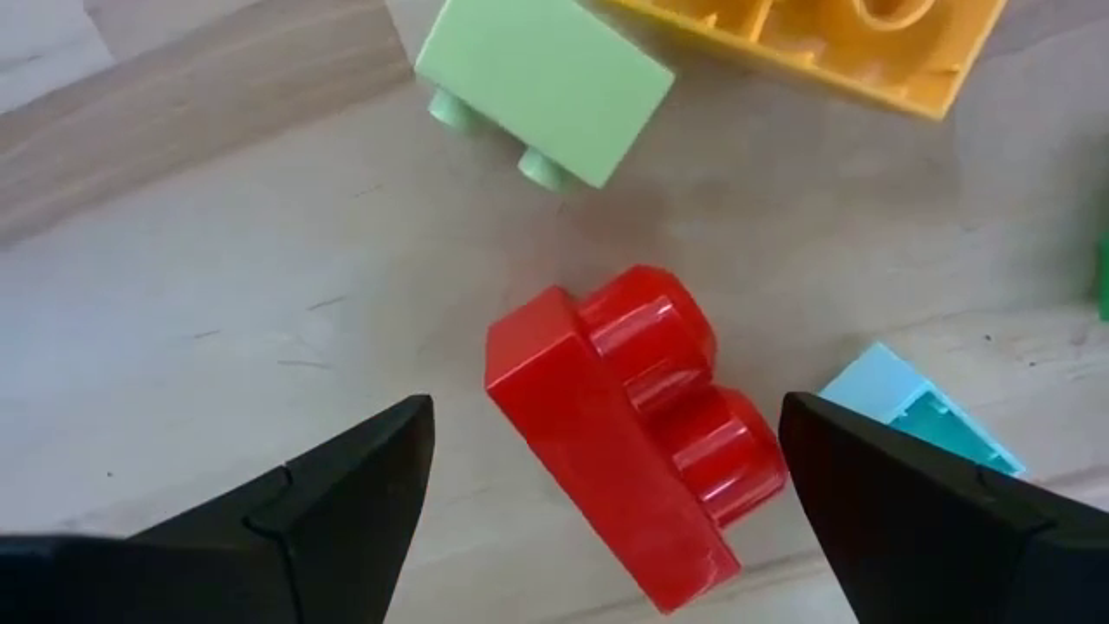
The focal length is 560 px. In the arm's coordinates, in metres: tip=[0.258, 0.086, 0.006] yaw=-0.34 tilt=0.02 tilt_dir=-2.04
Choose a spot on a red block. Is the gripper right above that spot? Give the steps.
Red block: pixel (628, 432)
Going straight down, the gripper lands at: (611, 414)
Error right in the picture ≈ 0.002 m
Error up in the picture ≈ 0.003 m
Picture right, in the arm's axes = (cos(yaw), sin(yaw)) = (cos(-0.34), sin(-0.34)) = (0.943, -0.333)
Picture up, in the arm's axes = (-sin(yaw), cos(yaw)) = (0.333, 0.943)
Move = error right · picture right + error up · picture up = 0.002 · (0.943, -0.333) + 0.003 · (0.333, 0.943) = (0.003, 0.002) m
New position = tip + move = (0.258, 0.086) + (0.003, 0.002) = (0.261, 0.088) m
Length of the move = √(0.003² + 0.002²) = 0.004 m
Lined up (within 0.02 m)? 0.004 < 0.02, so yes
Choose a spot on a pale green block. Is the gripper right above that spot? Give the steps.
Pale green block: pixel (541, 78)
Going straight down, the gripper lands at: (611, 414)
Error right in the picture ≈ -0.012 m
Error up in the picture ≈ 0.061 m
Picture right, in the arm's axes = (cos(yaw), sin(yaw)) = (cos(-0.34), sin(-0.34)) = (0.943, -0.333)
Picture up, in the arm's axes = (-sin(yaw), cos(yaw)) = (0.333, 0.943)
Move = error right · picture right + error up · picture up = -0.012 · (0.943, -0.333) + 0.061 · (0.333, 0.943) = (0.009, 0.062) m
New position = tip + move = (0.258, 0.086) + (0.009, 0.062) = (0.267, 0.148) m
Length of the move = √(0.009² + 0.062²) = 0.063 m
Lined up (within 0.02 m)? 0.063 ≥ 0.02, so no
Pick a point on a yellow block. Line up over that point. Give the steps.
Yellow block: pixel (832, 40)
Going straight down, the gripper lands at: (611, 414)
Error right in the picture ≈ 0.034 m
Error up in the picture ≈ 0.067 m
Picture right, in the arm's axes = (cos(yaw), sin(yaw)) = (cos(-0.34), sin(-0.34)) = (0.943, -0.333)
Picture up, in the arm's axes = (-sin(yaw), cos(yaw)) = (0.333, 0.943)
Move = error right · picture right + error up · picture up = 0.034 · (0.943, -0.333) + 0.067 · (0.333, 0.943) = (0.054, 0.052) m
New position = tip + move = (0.258, 0.086) + (0.054, 0.052) = (0.312, 0.138) m
Length of the move = √(0.054² + 0.052²) = 0.075 m
Lined up before moving (within 0.02 m)? 0.075 ≥ 0.02, so no
